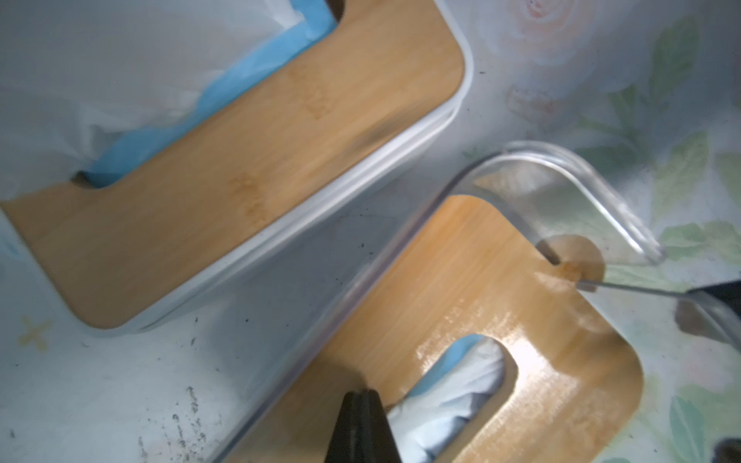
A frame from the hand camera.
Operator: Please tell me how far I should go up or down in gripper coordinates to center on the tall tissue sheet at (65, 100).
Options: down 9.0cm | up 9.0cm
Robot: up 9.0cm
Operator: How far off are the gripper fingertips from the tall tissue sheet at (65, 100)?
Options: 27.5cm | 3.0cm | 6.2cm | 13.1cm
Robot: 13.1cm
